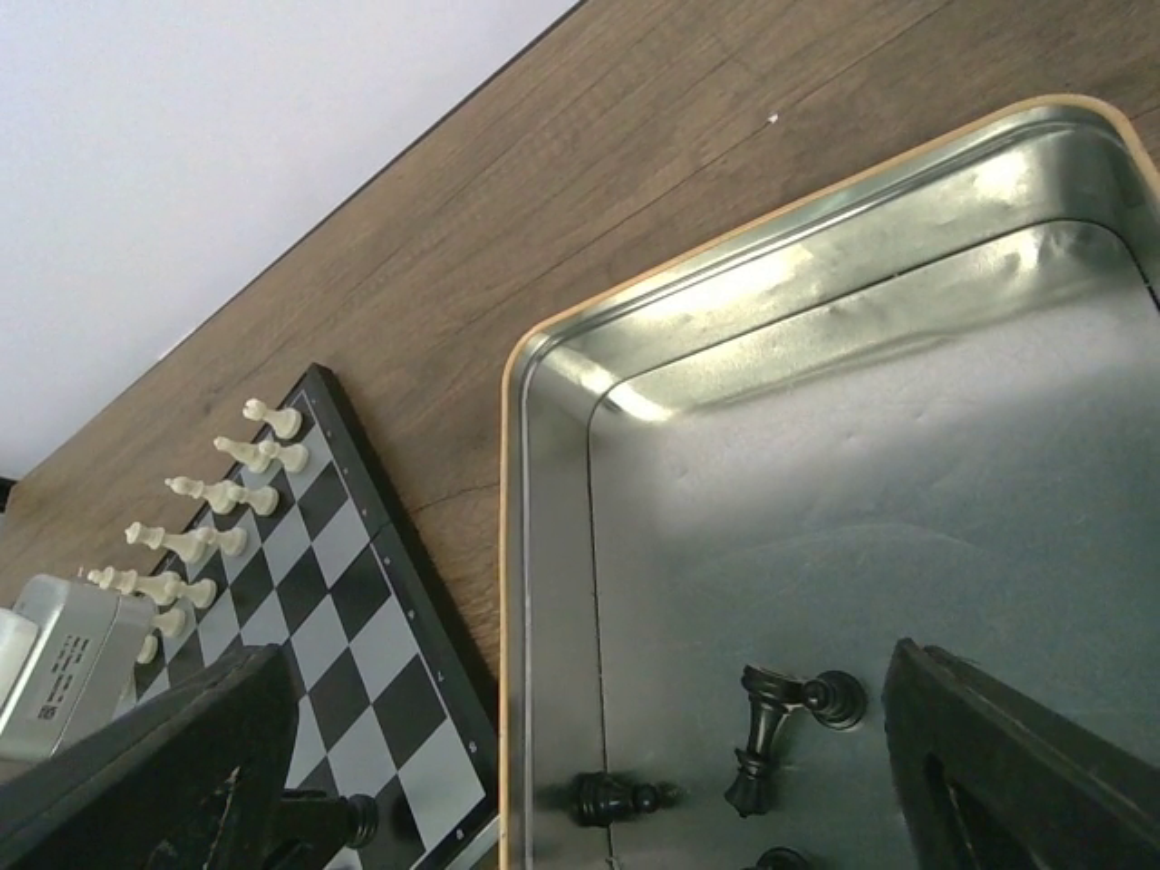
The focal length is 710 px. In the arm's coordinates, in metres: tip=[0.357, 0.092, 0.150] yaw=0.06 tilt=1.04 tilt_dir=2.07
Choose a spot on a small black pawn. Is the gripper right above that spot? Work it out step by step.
Small black pawn: at (606, 798)
Going straight down, the gripper lands at: (871, 738)
Offset right in the picture ≈ -0.077 m
Offset up in the picture ≈ -0.016 m
Picture right, in the arm's axes = (cos(yaw), sin(yaw)) = (cos(0.06), sin(0.06)) = (0.998, 0.060)
Picture up, in the arm's axes = (-sin(yaw), cos(yaw)) = (-0.060, 0.998)
Move = offset right × picture right + offset up × picture up = -0.077 × (0.998, 0.060) + (-0.016) × (-0.060, 0.998) = (-0.076, -0.021) m
Target = tip + move = (0.357, 0.092) + (-0.076, -0.021) = (0.281, 0.071) m
Length of the move = √((-0.076)² + (-0.021)²) = 0.079 m
Lined up (within 0.02 m)? 0.079 ≥ 0.02, so no
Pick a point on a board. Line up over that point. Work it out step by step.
Board: at (332, 580)
Going straight down, the gripper lands at: (871, 738)
Offset right in the picture ≈ -0.229 m
Offset up in the picture ≈ 0.073 m
Picture right, in the arm's axes = (cos(yaw), sin(yaw)) = (cos(0.06), sin(0.06)) = (0.998, 0.060)
Picture up, in the arm's axes = (-sin(yaw), cos(yaw)) = (-0.060, 0.998)
Move = offset right × picture right + offset up × picture up = -0.229 × (0.998, 0.060) + 0.073 × (-0.060, 0.998) = (-0.233, 0.059) m
Target = tip + move = (0.357, 0.092) + (-0.233, 0.059) = (0.124, 0.151) m
Length of the move = √((-0.233)² + 0.059²) = 0.240 m
Lined up before moving (within 0.02 m)? 0.240 ≥ 0.02, so no
